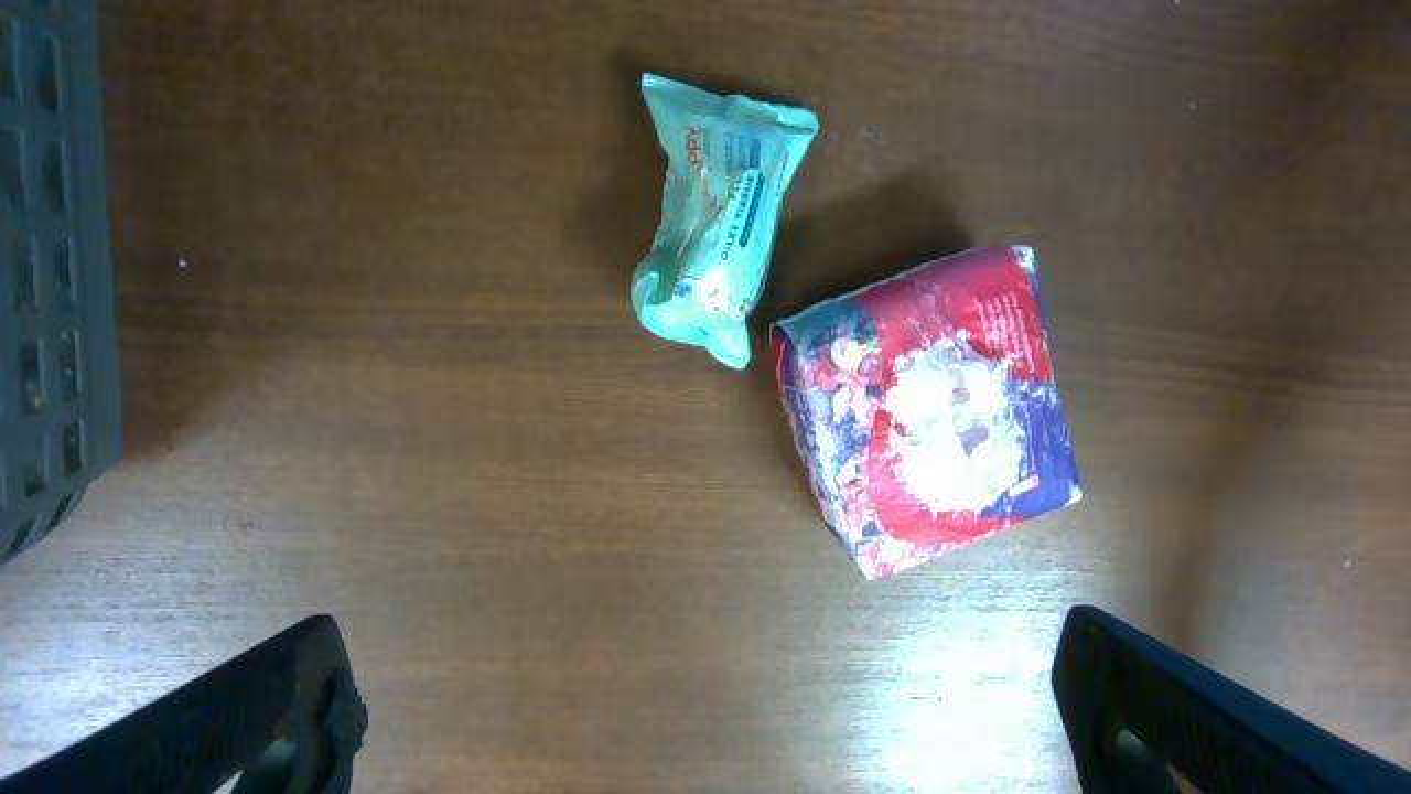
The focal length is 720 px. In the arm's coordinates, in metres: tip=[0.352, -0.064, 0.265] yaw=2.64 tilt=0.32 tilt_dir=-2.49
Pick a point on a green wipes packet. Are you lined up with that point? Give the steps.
Green wipes packet: pixel (733, 140)
Spot straight below the gripper: (632, 378)
Gap right in the image ≈ 0.043 m
Gap up in the image ≈ 0.110 m
Image right, in the arm's axes = (cos(yaw), sin(yaw)) = (cos(2.64), sin(2.64)) = (-0.877, 0.481)
Image up, in the arm's axes = (-sin(yaw), cos(yaw)) = (-0.481, -0.877)
Move = gap right × image right + gap up × image up = 0.043 × (-0.877, 0.481) + 0.110 × (-0.481, -0.877) = (-0.091, -0.076) m
Goal = tip + move = (0.352, -0.064) + (-0.091, -0.076) = (0.261, -0.140) m
Distance to move = √((-0.091)² + (-0.076)²) = 0.119 m
Lined up (within 0.02 m)? 0.119 ≥ 0.02, so no
